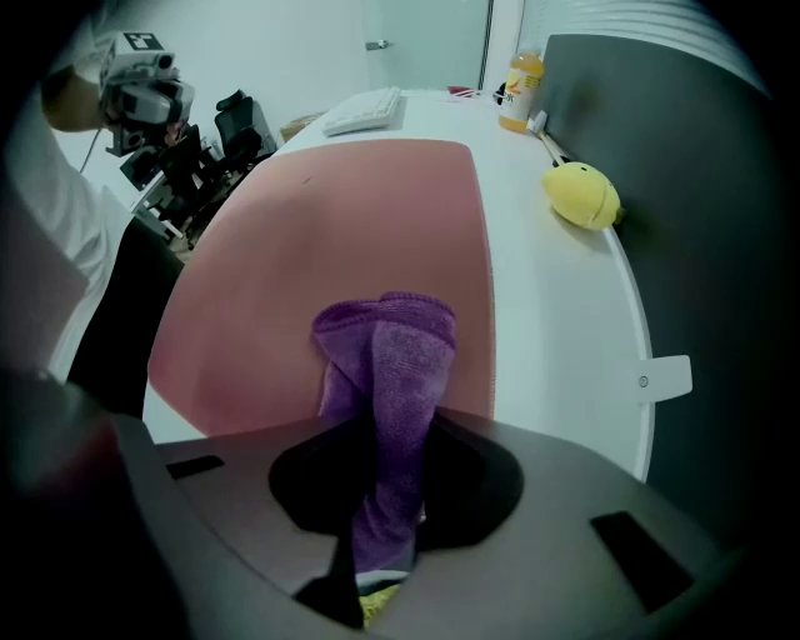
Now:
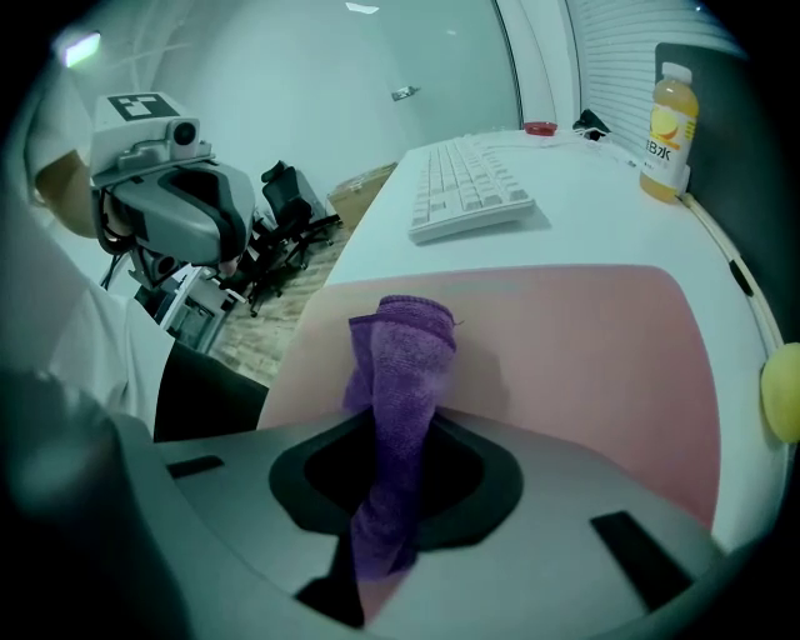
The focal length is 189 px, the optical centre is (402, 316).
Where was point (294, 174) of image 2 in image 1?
[250, 104]
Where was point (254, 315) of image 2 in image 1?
[191, 248]
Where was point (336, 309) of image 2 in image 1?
[274, 163]
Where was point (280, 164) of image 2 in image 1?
[239, 93]
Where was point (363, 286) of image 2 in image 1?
[291, 153]
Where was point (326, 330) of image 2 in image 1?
[267, 170]
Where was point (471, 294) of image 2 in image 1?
[341, 148]
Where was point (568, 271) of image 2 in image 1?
[392, 140]
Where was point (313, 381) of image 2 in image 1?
[254, 187]
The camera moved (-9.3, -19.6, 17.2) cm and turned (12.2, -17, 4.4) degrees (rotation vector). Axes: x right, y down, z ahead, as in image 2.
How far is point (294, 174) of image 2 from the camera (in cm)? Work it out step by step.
Same point in image 1: (250, 104)
Lens distortion: too large to triangulate
Depth by eye: about 169.3 cm
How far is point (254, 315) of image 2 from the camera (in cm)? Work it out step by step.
Same point in image 1: (191, 248)
Lens distortion: too large to triangulate
Depth by eye: about 181.1 cm
